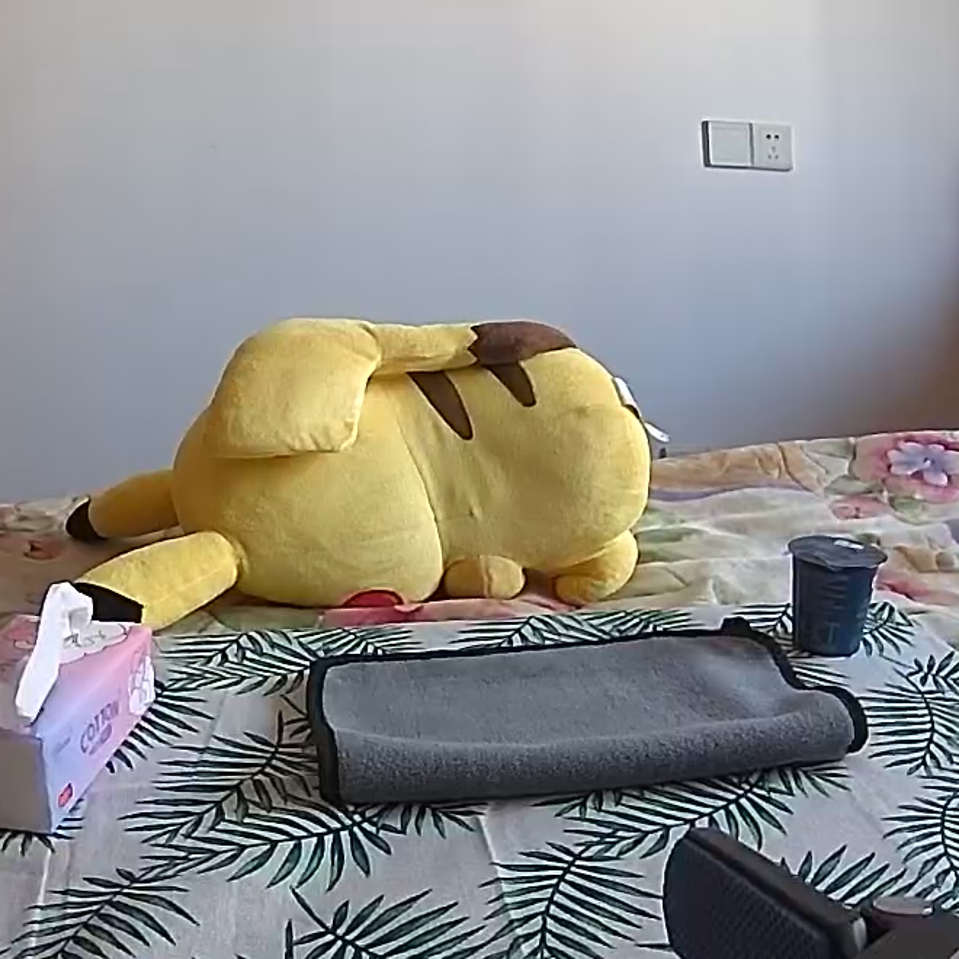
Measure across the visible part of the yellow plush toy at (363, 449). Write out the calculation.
True span ~ 21.8 cm
Opposite edges: (359, 321), (368, 595)
Span in the image = sqrt((368 - 359)**2 + (595 - 321)**2) = 274 px
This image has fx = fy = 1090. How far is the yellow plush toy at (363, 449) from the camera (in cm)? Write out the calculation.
Distance from the camera = focal length * true span / span in the image = 1090 * 21.8 / 274 = 86.7 cm
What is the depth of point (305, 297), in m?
1.793
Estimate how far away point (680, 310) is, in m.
1.792
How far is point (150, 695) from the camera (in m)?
0.627
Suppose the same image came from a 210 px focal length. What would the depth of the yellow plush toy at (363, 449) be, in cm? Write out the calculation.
Distance from the camera = focal length * true span / span in the image = 210 * 21.8 / 274 = 16.7 cm
